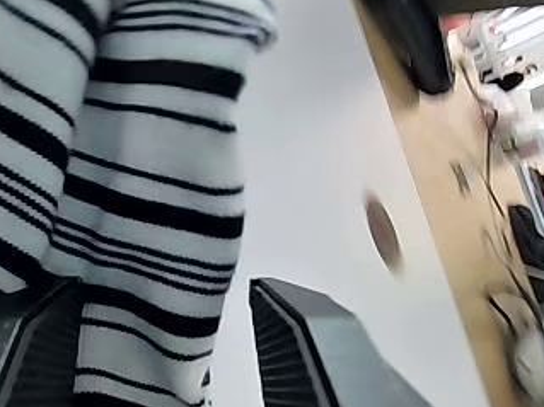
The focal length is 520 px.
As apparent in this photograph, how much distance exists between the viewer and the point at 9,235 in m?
0.082

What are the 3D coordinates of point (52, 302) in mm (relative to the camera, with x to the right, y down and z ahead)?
(-36, 16, 80)

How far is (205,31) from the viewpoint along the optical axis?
0.341 feet

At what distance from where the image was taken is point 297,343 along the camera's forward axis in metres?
0.071

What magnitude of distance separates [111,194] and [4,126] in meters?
0.023

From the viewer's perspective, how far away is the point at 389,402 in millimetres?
64

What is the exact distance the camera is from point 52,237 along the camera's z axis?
0.093 m

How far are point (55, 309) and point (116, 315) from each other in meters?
0.018

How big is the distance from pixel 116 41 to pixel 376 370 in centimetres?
7.7

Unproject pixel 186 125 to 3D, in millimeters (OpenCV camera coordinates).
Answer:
(-17, -15, 102)

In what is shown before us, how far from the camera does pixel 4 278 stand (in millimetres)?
80

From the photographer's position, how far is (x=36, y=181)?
0.088 metres

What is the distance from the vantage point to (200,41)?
0.340 ft

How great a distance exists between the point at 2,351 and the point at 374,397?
4.9 centimetres

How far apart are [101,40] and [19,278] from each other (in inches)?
1.98

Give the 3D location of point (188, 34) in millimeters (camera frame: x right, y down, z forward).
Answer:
(-16, -33, 103)

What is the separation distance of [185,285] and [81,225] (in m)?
0.024

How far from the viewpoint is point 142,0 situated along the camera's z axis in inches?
4.11
